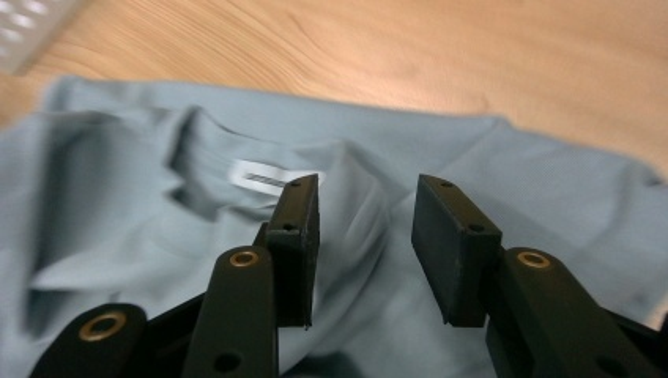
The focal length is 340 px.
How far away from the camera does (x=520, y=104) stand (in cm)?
16.0

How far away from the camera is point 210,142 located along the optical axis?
20.2cm

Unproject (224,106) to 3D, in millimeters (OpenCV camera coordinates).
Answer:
(-66, -50, 206)

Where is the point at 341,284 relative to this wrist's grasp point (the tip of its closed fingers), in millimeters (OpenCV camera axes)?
(-6, 34, 32)

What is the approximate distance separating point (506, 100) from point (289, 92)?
0.117 metres

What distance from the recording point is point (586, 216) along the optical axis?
13.7 cm

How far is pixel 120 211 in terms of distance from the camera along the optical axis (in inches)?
7.88

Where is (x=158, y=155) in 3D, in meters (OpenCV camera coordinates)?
(-0.104, -0.020, 0.203)

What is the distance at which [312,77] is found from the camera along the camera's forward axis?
0.201m

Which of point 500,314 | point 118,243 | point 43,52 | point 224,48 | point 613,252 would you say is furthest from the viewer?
point 43,52

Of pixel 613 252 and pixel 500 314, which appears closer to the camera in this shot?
pixel 500 314

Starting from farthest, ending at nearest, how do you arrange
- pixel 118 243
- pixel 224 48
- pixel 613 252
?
pixel 224 48 > pixel 118 243 > pixel 613 252

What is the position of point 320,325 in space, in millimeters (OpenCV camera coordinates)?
(-5, 56, 139)

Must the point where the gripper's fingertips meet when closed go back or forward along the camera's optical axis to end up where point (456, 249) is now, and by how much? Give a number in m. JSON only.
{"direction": "back", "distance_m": 0.036}

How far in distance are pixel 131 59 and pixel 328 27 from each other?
153 mm

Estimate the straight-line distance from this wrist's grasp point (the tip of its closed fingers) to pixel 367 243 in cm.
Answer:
4.4

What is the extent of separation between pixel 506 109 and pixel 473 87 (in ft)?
0.065

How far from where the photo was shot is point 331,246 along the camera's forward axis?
0.486 feet

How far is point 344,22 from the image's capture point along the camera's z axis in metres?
0.207

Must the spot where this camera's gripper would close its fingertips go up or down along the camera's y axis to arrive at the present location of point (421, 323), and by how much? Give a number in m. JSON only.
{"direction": "down", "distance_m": 0.045}

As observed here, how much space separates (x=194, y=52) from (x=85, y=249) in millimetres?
143

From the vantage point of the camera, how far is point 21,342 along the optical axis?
0.183m

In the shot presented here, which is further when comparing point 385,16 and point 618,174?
point 385,16

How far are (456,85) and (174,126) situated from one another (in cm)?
16.1

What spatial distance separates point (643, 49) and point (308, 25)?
172 mm

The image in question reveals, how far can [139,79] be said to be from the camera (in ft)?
0.797

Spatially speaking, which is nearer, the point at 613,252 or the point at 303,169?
the point at 613,252
